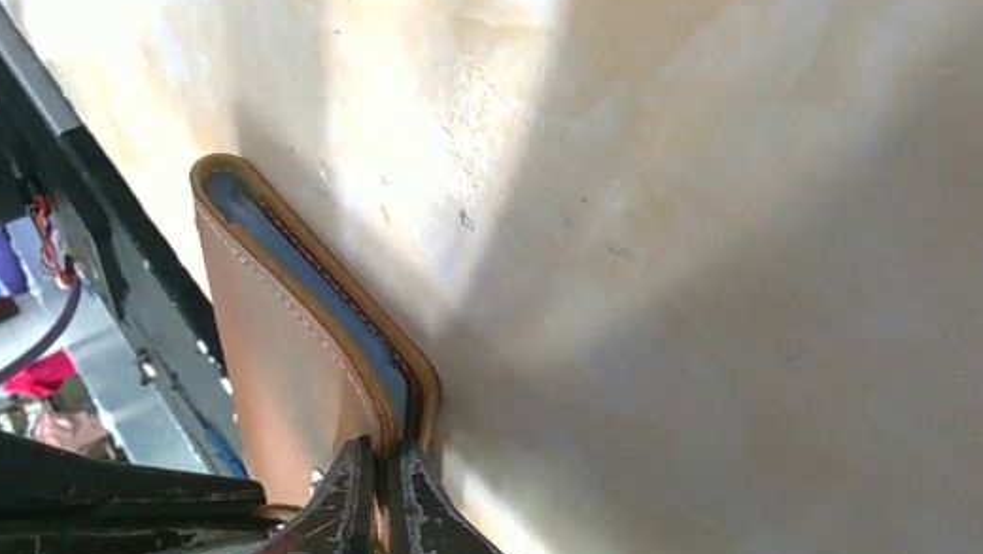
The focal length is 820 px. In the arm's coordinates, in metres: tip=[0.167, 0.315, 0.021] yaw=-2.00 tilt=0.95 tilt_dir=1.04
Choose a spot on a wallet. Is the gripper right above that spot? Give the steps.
Wallet: at (333, 375)
Spot straight below the gripper: (436, 428)
Offset right in the picture ≈ -0.017 m
Offset up in the picture ≈ 0.008 m
Picture right, in the arm's axes = (cos(yaw), sin(yaw)) = (cos(-2.00), sin(-2.00)) = (-0.416, -0.909)
Picture up, in the arm's axes = (-sin(yaw), cos(yaw)) = (0.909, -0.416)
Move = offset right * picture right + offset up * picture up = -0.017 * (-0.416, -0.909) + 0.008 * (0.909, -0.416) = (0.014, 0.012) m
Goal = tip + move = (0.167, 0.315) + (0.014, 0.012) = (0.181, 0.327) m
Length of the move = sqrt(0.014^2 + 0.012^2) = 0.018 m
Lined up (within 0.02 m)? 0.018 < 0.02, so yes
